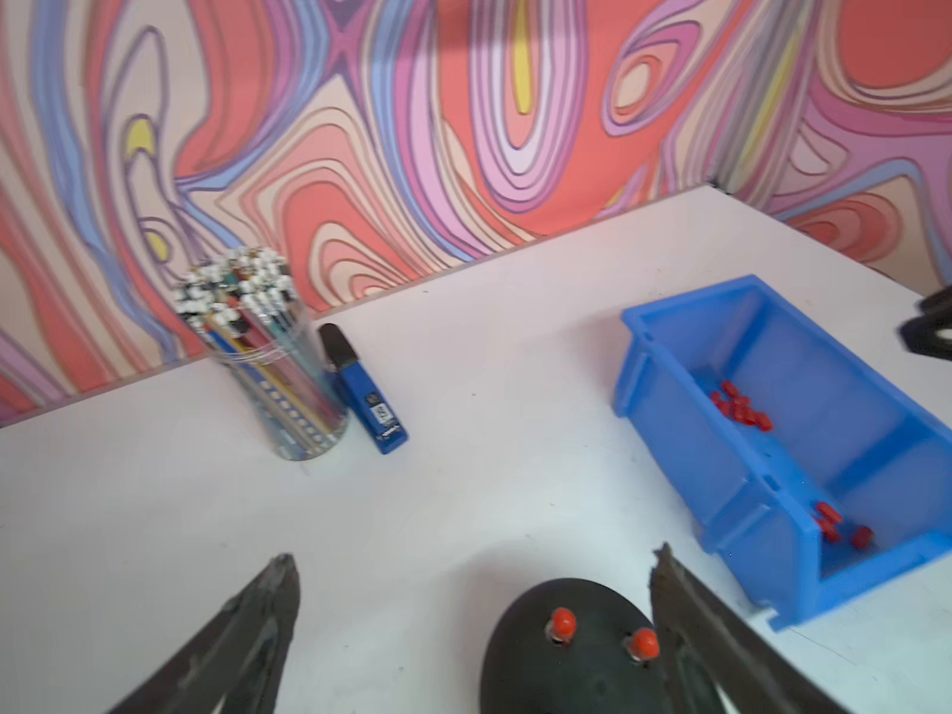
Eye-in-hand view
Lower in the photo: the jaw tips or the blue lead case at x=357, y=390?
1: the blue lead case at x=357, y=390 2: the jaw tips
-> 2
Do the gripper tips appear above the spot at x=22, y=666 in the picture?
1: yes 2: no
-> 1
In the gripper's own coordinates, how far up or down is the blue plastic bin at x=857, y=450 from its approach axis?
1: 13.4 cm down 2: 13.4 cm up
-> 1
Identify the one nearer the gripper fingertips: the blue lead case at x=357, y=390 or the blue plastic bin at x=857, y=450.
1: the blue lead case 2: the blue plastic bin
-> 1
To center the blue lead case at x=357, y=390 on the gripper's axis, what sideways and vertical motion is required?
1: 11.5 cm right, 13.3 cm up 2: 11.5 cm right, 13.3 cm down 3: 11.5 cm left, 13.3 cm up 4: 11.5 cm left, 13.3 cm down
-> 4
